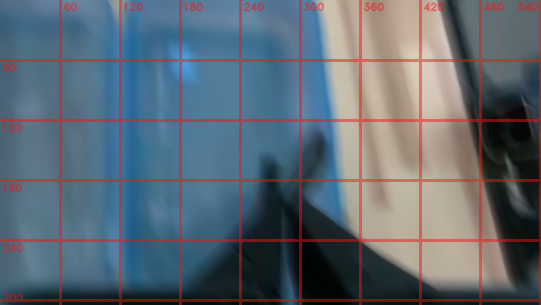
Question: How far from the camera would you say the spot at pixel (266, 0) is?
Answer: 291 millimeters

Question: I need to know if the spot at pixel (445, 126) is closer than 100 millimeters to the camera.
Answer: no

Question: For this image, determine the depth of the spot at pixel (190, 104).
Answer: 269 millimeters

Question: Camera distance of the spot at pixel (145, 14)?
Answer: 251 millimeters

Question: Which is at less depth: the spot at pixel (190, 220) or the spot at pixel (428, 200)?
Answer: the spot at pixel (190, 220)

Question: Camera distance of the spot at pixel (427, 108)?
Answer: 322 millimeters

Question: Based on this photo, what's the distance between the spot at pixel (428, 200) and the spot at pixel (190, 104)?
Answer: 201 millimeters

